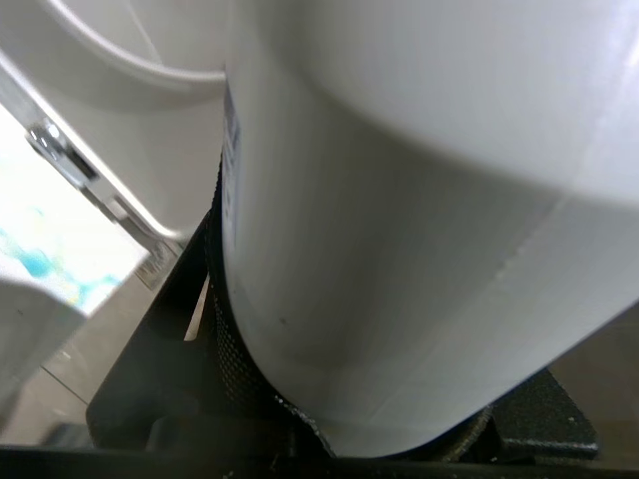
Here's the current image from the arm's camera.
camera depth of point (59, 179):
34.8 cm
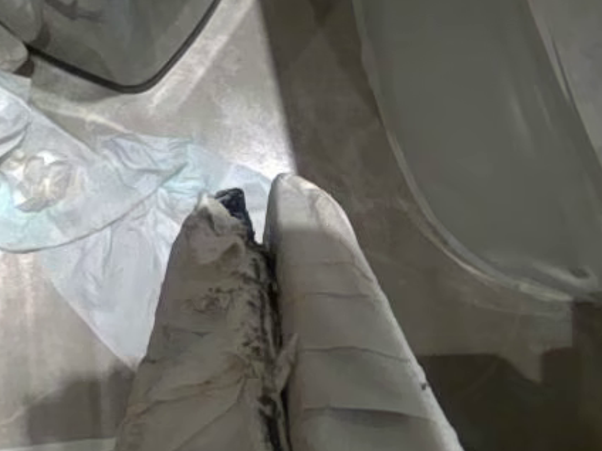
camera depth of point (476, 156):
68.8 cm
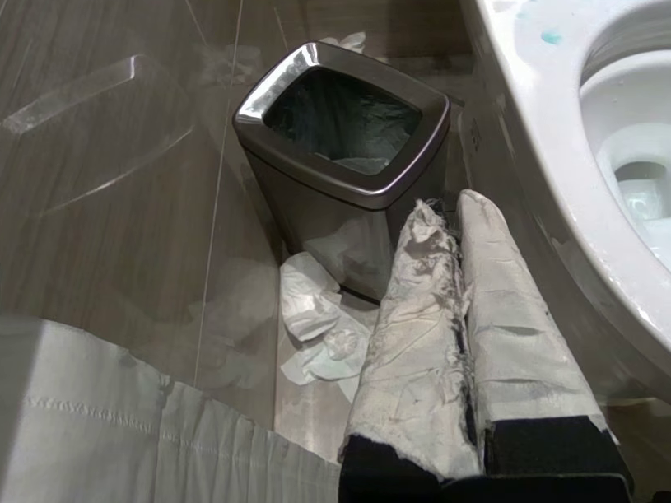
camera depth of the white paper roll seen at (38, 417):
17.2 cm
